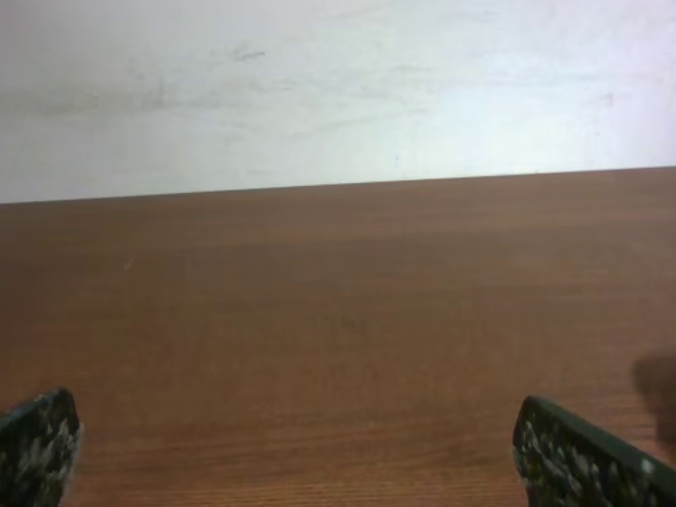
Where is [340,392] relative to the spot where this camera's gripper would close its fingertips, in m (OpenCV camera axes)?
(0.009, 0.062, 0.222)

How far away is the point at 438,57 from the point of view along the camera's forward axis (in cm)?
55.3

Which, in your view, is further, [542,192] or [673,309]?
[542,192]

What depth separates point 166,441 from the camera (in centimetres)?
28.0

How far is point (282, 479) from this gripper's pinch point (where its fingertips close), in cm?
19.3

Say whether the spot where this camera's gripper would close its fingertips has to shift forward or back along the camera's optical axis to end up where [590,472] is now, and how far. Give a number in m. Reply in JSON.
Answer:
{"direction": "back", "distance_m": 0.019}

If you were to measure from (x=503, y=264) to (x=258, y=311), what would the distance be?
24.1 cm

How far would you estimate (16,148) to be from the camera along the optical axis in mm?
555

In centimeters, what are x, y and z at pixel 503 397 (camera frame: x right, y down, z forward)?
(11.0, 9.7, 31.4)

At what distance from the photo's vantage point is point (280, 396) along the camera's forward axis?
314 mm

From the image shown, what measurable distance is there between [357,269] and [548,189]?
310 mm

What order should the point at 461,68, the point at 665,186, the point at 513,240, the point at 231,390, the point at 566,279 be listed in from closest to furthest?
1. the point at 231,390
2. the point at 566,279
3. the point at 513,240
4. the point at 461,68
5. the point at 665,186

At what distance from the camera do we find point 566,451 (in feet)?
0.269

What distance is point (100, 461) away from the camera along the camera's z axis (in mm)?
267

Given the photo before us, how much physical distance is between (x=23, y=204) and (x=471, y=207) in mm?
584

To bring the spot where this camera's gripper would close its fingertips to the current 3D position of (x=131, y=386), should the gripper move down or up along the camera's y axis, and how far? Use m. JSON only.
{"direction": "down", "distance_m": 0.062}

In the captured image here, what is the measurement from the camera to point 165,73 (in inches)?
20.85

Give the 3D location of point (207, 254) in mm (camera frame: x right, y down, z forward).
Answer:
(-138, 1, 475)

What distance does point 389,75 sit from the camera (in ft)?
1.829

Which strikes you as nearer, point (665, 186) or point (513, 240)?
point (513, 240)

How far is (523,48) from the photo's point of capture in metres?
0.557

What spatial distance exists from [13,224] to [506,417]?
22.86 inches

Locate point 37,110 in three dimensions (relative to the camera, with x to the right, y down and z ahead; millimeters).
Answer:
(-371, -177, 534)

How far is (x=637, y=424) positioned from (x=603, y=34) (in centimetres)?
46.7

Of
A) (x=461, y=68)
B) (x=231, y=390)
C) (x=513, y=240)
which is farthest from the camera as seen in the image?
(x=461, y=68)

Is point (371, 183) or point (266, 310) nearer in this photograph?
point (266, 310)

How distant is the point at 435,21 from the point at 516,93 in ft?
0.453
